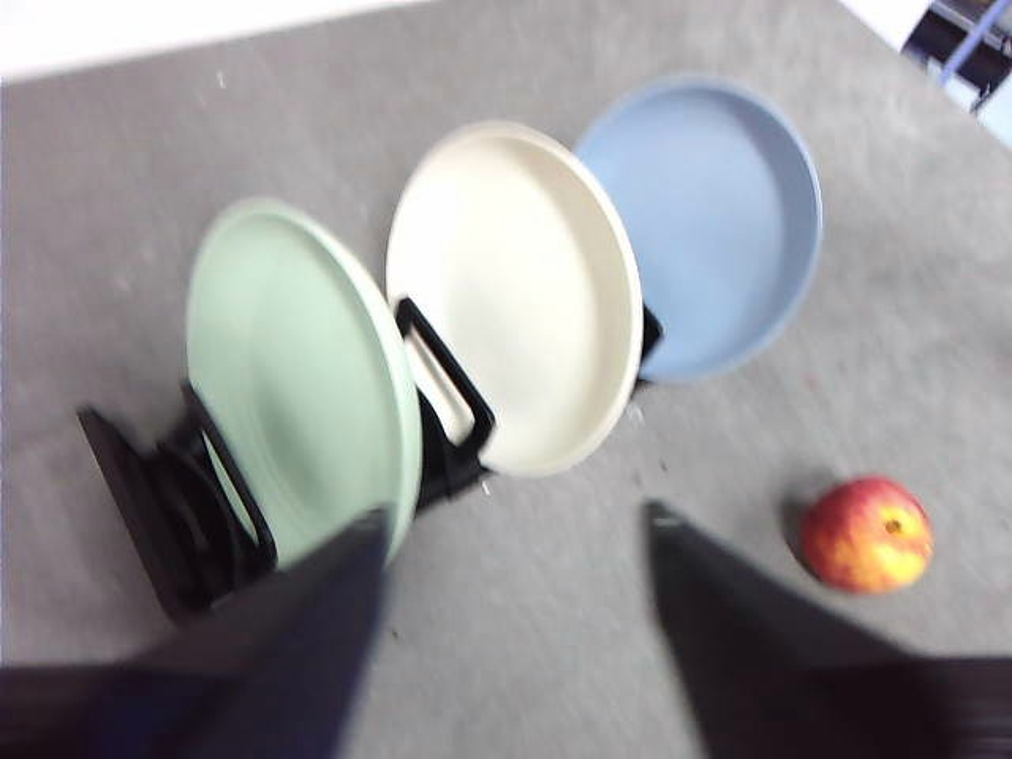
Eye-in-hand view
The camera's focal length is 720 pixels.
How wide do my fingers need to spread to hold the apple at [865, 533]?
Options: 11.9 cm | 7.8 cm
7.8 cm

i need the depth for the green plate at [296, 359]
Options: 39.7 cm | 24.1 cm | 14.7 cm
39.7 cm

